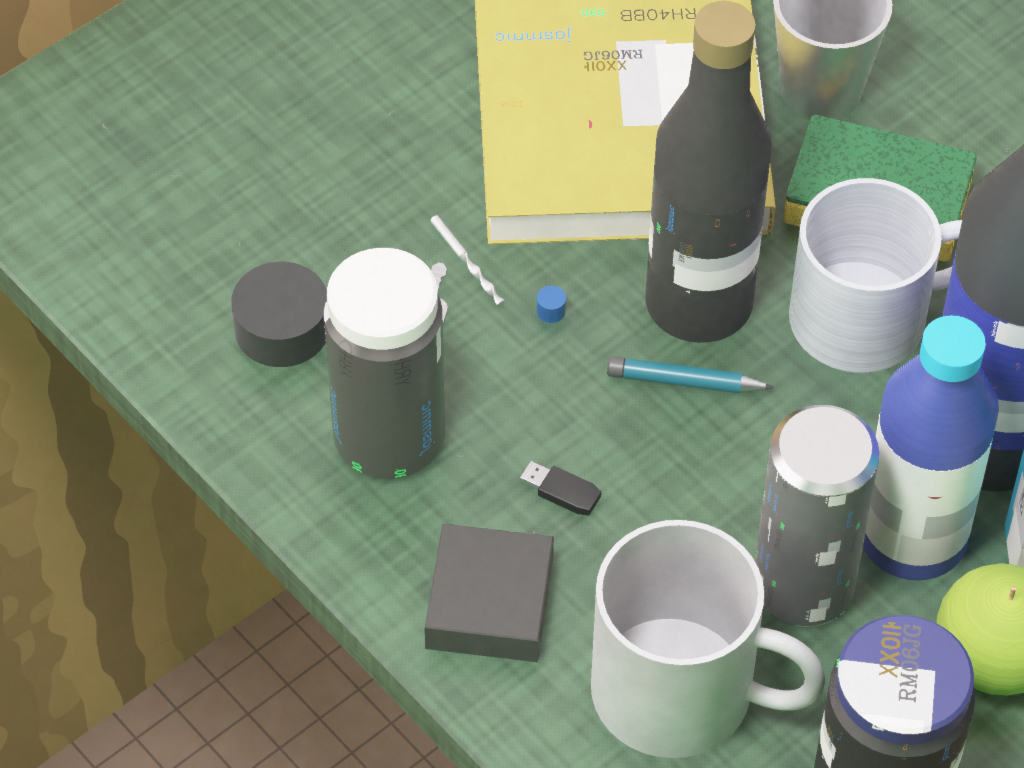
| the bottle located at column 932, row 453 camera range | 1.55 m |
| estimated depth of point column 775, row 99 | 1.83 m |
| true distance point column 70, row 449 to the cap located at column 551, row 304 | 0.66 m |
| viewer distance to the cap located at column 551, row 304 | 1.73 m |
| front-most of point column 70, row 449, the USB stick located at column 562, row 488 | the USB stick located at column 562, row 488 |
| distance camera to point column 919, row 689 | 1.49 m |
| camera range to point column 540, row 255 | 1.77 m |
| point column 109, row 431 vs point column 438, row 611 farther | point column 109, row 431 |
